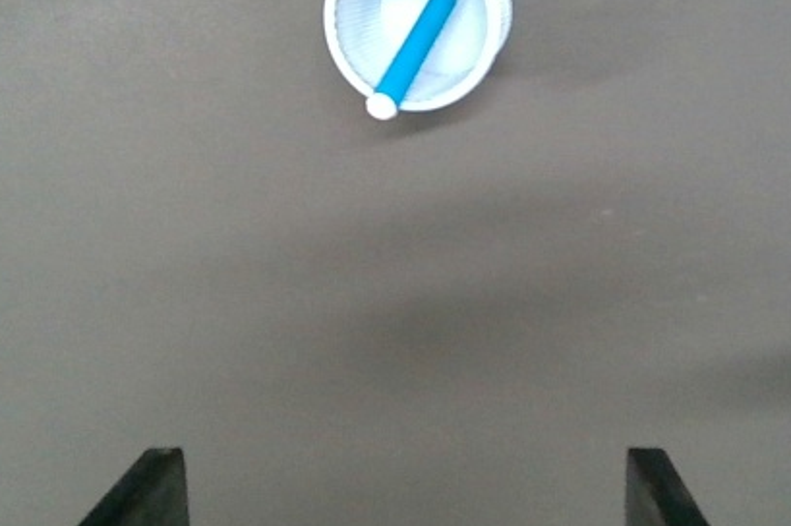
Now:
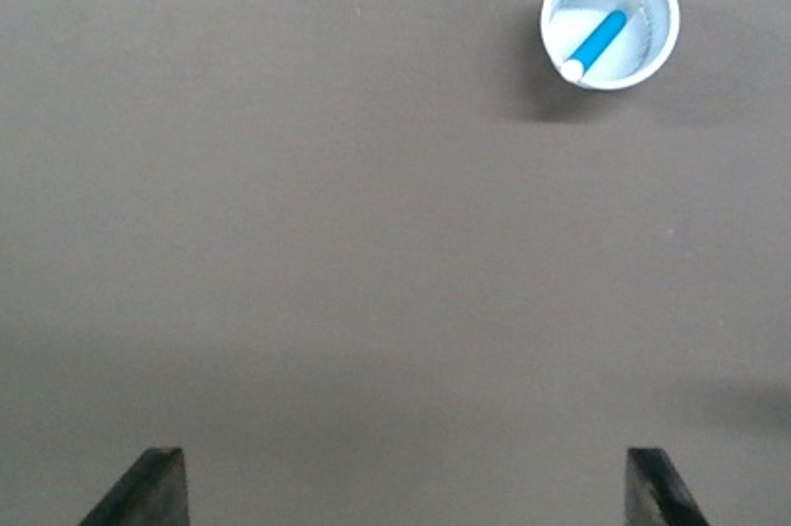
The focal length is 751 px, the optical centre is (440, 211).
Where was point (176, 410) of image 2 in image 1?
hidden
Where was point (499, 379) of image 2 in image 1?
[474, 419]
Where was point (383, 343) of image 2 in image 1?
[340, 412]
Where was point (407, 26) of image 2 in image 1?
[229, 71]
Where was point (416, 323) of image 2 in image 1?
[366, 384]
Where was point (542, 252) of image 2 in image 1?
[470, 275]
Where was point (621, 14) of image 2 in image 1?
out of view
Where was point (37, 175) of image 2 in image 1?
out of view
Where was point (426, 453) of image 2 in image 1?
[426, 508]
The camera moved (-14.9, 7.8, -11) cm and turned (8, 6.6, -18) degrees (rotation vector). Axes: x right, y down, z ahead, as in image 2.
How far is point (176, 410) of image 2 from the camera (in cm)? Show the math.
In image 1: hidden, so can't triangulate
Depth ≈ 68.8 cm
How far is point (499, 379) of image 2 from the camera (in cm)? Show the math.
In image 1: (474, 419)
Lens distortion: small
With the camera's turn undone = (474, 419) rotated by (-8, -6.6, 18) degrees = (301, 524)
Parallax in x = 301 - 499 = -198 px
Pixels from centre = 301 - 440 = -139 px
Depth = (focal length * move right - pixels from centre * move ahead) / parallax = (751 * (-14.9) - (-139) * (-11)) / (-198) = (-11189.9 - 1529) / (-198) = -12718.9 / (-198) = 64.2 cm
